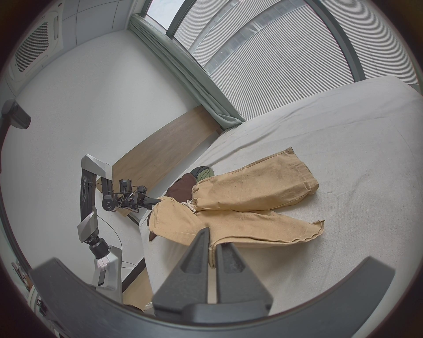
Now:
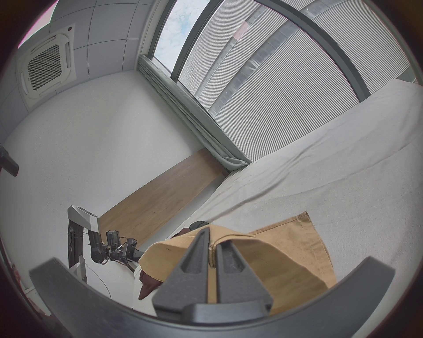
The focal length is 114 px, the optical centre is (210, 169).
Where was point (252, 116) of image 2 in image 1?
[250, 77]
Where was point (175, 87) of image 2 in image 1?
[171, 44]
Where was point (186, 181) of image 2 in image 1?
[183, 136]
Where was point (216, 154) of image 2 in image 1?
[212, 112]
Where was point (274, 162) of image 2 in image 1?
[267, 119]
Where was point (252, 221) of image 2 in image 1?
[248, 159]
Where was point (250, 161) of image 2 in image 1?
[245, 120]
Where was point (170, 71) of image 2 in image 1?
[166, 28]
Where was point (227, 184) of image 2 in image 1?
[222, 139]
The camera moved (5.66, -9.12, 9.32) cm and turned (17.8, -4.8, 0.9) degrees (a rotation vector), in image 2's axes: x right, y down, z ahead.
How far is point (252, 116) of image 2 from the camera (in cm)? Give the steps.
In image 1: (250, 77)
Lens distortion: too large to triangulate
Depth ≈ 100.2 cm
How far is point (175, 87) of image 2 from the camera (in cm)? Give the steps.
In image 1: (171, 44)
Lens distortion: too large to triangulate
Depth ≈ 122.1 cm
